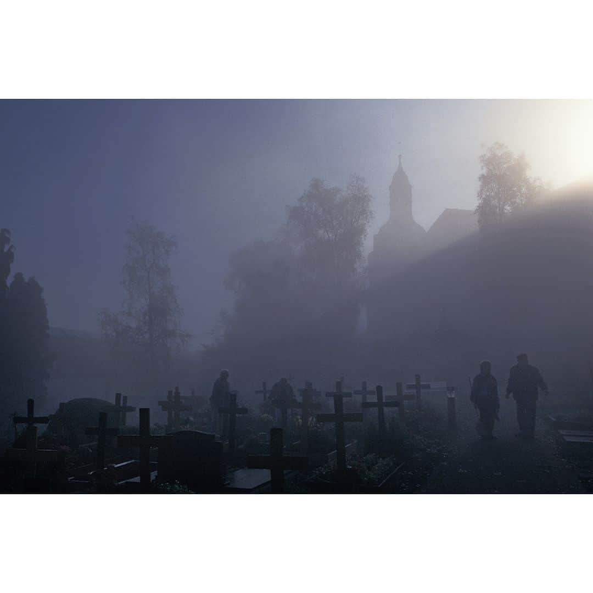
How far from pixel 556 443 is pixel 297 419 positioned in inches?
261

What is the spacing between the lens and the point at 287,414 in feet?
55.9

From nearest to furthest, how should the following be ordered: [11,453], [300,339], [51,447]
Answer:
1. [11,453]
2. [51,447]
3. [300,339]

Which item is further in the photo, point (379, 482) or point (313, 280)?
point (313, 280)

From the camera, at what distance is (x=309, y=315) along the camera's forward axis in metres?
32.3

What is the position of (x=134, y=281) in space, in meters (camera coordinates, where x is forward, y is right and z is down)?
(33.97, -10.05, -0.94)

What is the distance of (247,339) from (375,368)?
8.25 m

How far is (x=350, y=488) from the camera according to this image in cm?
906

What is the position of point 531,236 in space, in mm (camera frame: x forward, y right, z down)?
(26391, 11336, -2877)

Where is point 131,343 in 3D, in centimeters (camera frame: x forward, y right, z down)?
(3288, -993, 282)

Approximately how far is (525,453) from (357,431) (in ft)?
16.1

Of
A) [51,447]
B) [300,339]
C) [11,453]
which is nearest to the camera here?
[11,453]

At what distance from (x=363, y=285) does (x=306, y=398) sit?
19242 mm

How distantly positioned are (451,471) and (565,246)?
19.1m

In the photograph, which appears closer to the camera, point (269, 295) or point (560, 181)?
point (560, 181)

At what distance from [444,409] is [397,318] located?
12.8 m

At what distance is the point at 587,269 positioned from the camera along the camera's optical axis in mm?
25625

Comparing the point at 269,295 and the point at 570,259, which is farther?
the point at 269,295

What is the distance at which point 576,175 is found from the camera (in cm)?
2214

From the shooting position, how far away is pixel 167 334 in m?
33.2

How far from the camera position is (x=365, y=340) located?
3256cm

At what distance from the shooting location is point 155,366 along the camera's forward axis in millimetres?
32688

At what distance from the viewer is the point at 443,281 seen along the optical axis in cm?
3447
